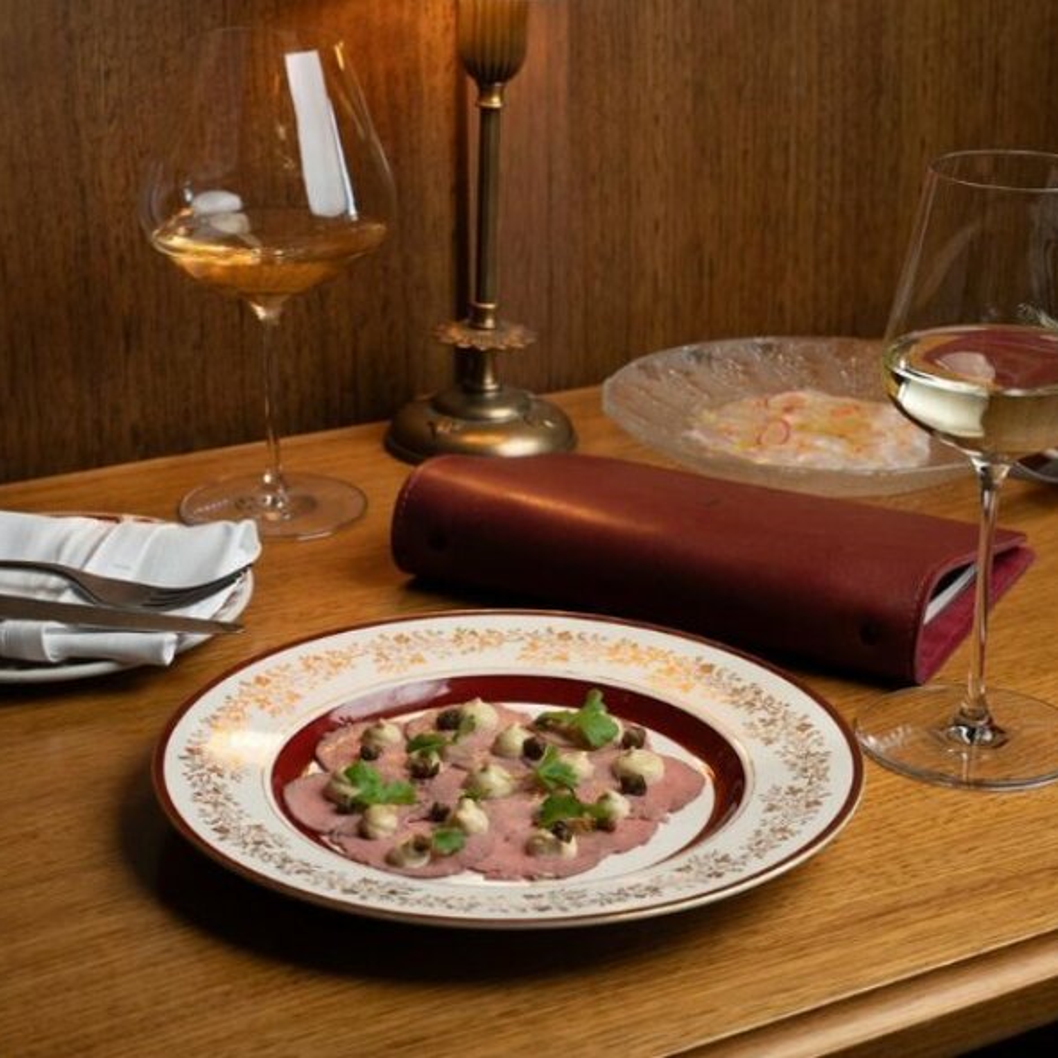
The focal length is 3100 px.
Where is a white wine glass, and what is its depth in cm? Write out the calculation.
Location: (996, 404)
Edge pixels: (969, 786), (1017, 151)
Apparent span = √((1017 - 969)² + (786 - 151)²) = 637 px
Actual span ≈ 23.8 cm
Depth = focal length · actual span / apparent span = 3100 · 23.8 / 637 = 115.8 cm
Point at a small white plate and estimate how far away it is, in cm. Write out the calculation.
Location: (515, 664)
Edge pixels: (155, 755), (859, 766)
Apparent span = √((859 - 155)² + (766 - 755)²) = 704 px
Actual span ≈ 26.7 cm
Depth = focal length · actual span / apparent span = 3100 · 26.7 / 704 = 117.6 cm
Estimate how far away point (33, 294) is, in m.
1.491
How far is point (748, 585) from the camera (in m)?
1.266
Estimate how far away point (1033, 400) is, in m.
1.138
